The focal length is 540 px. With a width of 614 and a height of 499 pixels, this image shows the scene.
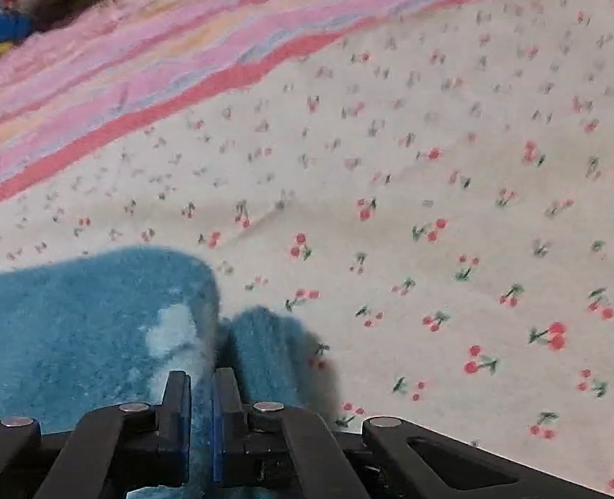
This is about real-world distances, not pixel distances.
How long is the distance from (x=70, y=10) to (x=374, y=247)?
1470 millimetres

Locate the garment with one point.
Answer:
[60, 333]

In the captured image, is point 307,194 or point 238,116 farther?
point 238,116

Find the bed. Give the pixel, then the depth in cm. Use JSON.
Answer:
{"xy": [491, 189], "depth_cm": 29.5}

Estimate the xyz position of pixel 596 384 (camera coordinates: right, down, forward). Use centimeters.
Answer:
(12.5, 5.5, 20.0)

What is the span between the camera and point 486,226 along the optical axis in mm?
279

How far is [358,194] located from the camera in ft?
1.072

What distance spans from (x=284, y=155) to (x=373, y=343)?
0.174 meters

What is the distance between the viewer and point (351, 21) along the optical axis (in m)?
0.489

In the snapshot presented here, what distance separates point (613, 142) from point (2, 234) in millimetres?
506

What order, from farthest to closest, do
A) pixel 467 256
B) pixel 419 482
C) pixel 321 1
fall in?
1. pixel 321 1
2. pixel 467 256
3. pixel 419 482

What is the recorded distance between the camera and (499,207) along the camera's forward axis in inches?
11.22

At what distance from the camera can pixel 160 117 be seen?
0.488m

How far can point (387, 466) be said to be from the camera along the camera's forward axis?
0.077 metres

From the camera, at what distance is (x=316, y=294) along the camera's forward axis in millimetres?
286

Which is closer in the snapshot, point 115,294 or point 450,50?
point 115,294

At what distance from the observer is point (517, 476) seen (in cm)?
7.2

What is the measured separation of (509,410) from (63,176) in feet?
1.469

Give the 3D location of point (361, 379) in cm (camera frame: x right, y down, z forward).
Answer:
(2.6, 5.9, 24.2)
